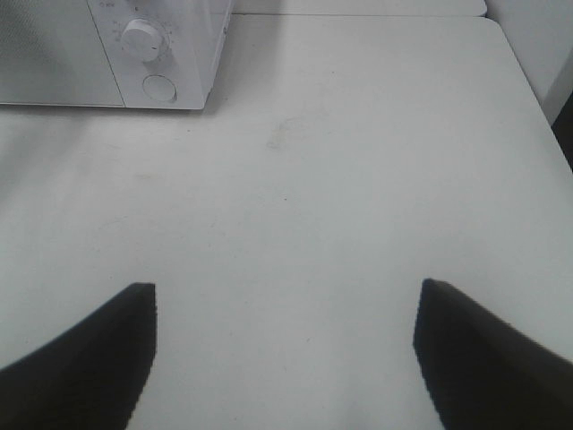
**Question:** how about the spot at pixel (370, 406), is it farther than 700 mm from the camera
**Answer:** no

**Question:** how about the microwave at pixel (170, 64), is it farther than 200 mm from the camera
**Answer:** yes

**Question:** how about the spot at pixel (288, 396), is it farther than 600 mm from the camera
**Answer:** no

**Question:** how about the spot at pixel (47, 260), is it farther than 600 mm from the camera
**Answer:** no

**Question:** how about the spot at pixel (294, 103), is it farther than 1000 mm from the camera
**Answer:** no

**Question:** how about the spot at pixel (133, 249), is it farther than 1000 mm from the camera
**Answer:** no

